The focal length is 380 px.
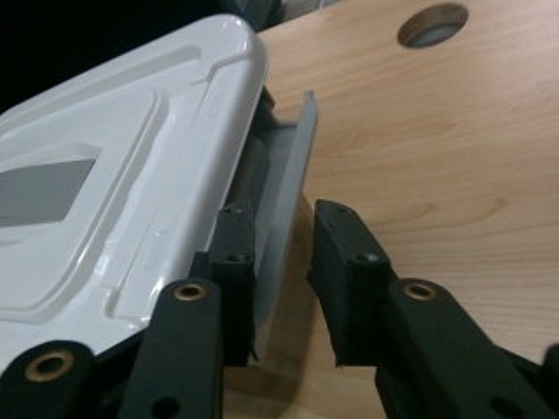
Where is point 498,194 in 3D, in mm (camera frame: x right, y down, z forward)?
(111, -8, 201)

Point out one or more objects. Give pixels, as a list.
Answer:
- raised latch [289, 175]

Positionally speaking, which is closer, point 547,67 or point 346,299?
point 346,299

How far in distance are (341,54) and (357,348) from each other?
0.981 ft

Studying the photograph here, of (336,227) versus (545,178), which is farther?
(545,178)

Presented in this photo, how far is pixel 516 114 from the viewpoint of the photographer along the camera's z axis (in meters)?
0.22

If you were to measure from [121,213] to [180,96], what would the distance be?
54 mm

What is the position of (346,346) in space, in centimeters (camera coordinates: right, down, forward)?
(1.4, 2.9, 8.0)

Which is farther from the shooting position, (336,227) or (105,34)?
(105,34)

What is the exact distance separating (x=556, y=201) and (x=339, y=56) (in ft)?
0.68

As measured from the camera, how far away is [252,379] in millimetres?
206

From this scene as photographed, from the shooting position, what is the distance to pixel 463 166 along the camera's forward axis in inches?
8.61

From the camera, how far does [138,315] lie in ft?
0.28

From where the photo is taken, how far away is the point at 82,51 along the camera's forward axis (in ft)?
3.81

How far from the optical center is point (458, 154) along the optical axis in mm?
224

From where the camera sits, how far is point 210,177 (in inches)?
4.07

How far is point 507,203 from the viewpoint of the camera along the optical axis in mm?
197

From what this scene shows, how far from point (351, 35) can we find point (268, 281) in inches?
11.97
